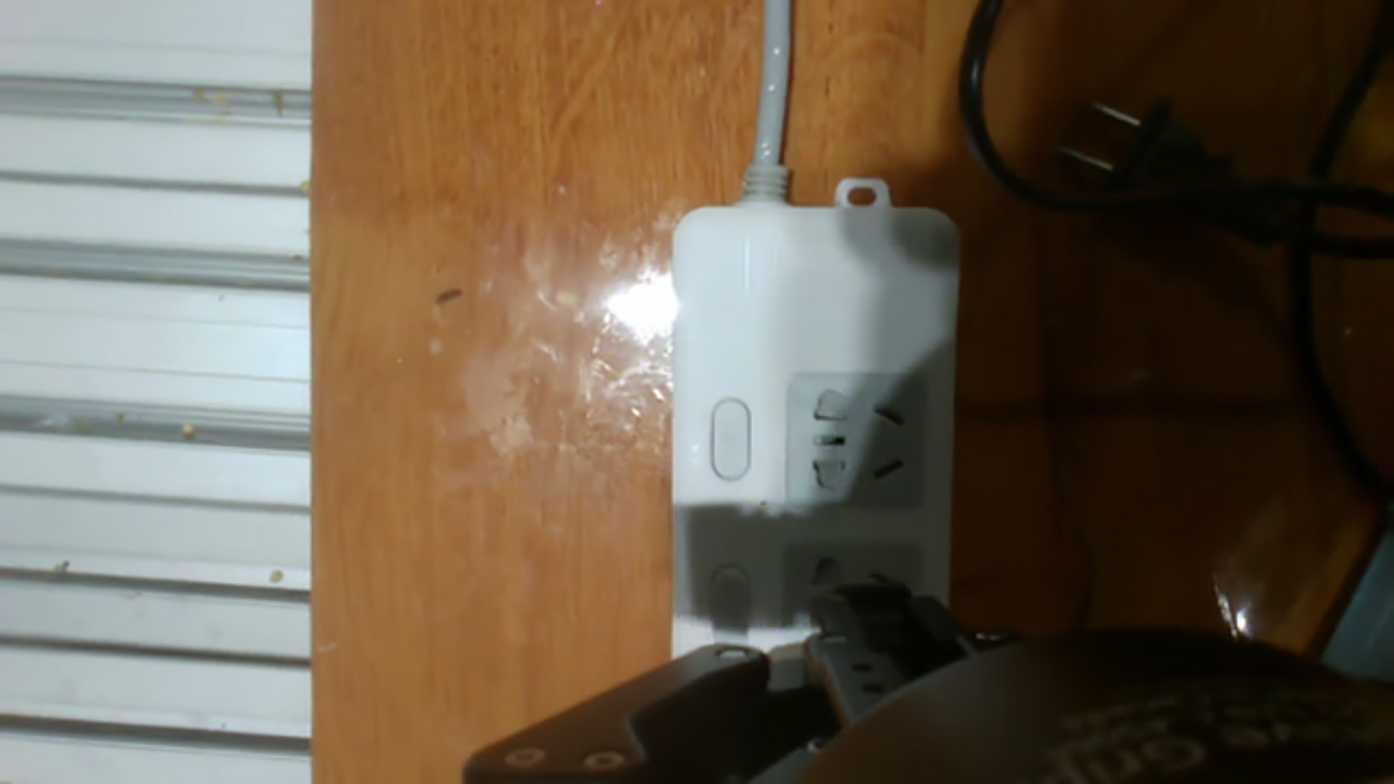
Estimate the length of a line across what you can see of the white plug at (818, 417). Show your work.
Physical size ≈ 6.8 cm
Edge pixels: (674, 417), (952, 417)
Apparent size = 952 − 674 = 278 px
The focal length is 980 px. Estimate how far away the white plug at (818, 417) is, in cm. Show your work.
Depth = focal length × physical size ÷ apparent size = 980 × 6.8 ÷ 278 = 24.0 cm
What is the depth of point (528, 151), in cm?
26.9
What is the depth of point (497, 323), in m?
0.274
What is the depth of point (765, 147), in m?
0.252
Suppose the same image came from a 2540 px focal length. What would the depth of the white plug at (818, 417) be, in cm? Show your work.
Depth = focal length × physical size ÷ apparent size = 2540 × 6.8 ÷ 278 = 62.1 cm
